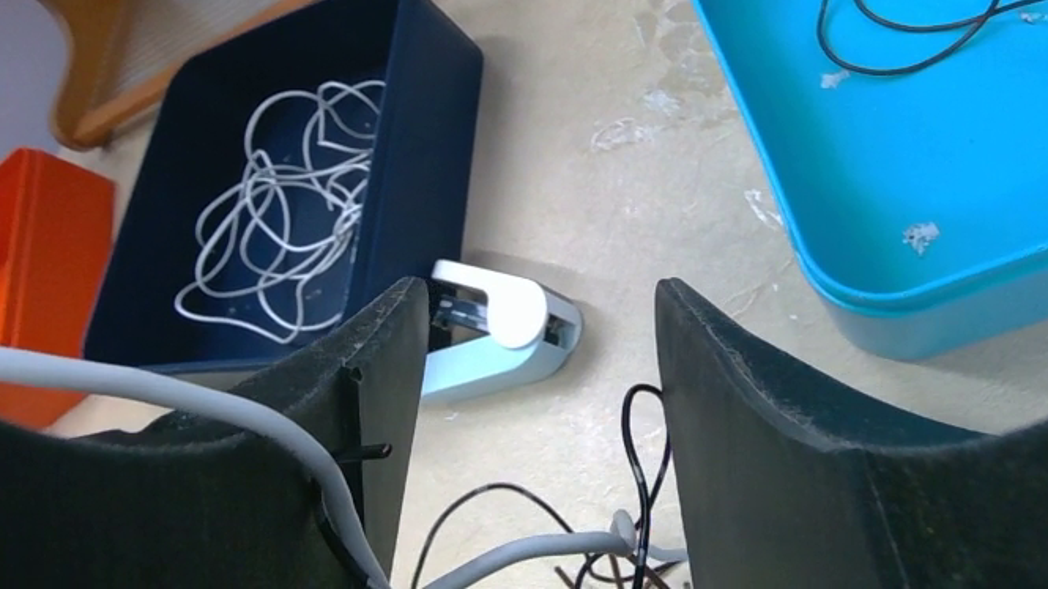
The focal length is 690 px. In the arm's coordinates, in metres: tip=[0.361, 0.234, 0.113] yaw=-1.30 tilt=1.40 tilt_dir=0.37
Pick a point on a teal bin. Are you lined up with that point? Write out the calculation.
Teal bin: pixel (1010, 156)
Where the gripper would land if lowered straight down: (703, 392)
Gap right in the image: about 0.106 m
Gap up in the image: about 0.059 m
Image right, in the arm's axes = (cos(yaw), sin(yaw)) = (cos(-1.30), sin(-1.30)) = (0.267, -0.964)
Image up, in the arm's axes = (-sin(yaw), cos(yaw)) = (0.964, 0.267)
Move = gap right * image right + gap up * image up = 0.106 * (0.267, -0.964) + 0.059 * (0.964, 0.267) = (0.085, -0.086) m
Goal = tip + move = (0.361, 0.234) + (0.085, -0.086) = (0.446, 0.148) m
Distance to move = sqrt(0.085^2 + (-0.086)^2) = 0.121 m
Lined up (within 0.02 m)? 0.121 >= 0.02, so no
